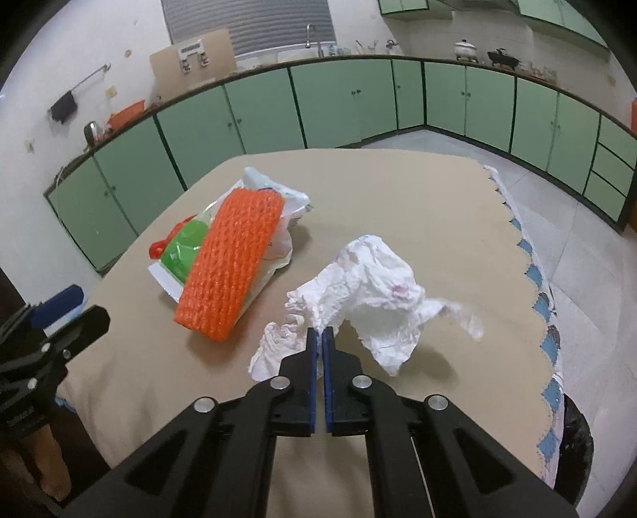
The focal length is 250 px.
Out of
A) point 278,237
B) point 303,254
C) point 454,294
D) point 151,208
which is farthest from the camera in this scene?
point 151,208

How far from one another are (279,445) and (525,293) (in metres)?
0.22

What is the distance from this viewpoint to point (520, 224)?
203 millimetres

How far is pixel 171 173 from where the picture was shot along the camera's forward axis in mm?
1211

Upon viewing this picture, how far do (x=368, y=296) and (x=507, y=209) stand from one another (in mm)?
239

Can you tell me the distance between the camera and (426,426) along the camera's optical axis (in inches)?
2.40

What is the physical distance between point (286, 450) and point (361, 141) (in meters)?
2.10

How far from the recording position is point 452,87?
145.2 cm

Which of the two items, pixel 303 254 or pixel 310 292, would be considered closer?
pixel 310 292

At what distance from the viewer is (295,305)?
139mm

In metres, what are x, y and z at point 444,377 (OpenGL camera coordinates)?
(0.081, -0.068, -0.132)

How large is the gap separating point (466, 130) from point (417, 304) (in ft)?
7.74

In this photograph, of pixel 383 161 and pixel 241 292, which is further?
pixel 383 161

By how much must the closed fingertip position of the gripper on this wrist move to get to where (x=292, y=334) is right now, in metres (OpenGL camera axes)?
(-0.016, 0.002, -0.002)

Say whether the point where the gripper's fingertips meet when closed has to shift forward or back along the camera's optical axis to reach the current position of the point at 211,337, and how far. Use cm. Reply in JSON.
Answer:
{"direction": "forward", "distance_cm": 2.5}

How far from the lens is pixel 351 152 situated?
0.40 metres

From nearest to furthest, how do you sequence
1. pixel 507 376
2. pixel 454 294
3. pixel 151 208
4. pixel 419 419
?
pixel 419 419 < pixel 507 376 < pixel 454 294 < pixel 151 208

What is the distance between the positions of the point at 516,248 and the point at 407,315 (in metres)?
0.17

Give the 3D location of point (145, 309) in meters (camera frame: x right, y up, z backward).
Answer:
(-0.194, -0.043, -0.221)

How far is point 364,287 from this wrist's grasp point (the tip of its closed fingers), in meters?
0.04

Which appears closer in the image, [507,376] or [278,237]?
[507,376]

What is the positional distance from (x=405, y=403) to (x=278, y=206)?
6.51 inches

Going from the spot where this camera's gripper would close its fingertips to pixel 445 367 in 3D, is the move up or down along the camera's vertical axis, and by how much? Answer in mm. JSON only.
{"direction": "down", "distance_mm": 27}

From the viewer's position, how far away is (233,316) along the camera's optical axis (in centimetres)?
16.5

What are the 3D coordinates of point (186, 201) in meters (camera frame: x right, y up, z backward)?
(-0.246, 0.129, -0.393)

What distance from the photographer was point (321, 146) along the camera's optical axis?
164.7 centimetres

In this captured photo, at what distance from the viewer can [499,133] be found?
4.437ft
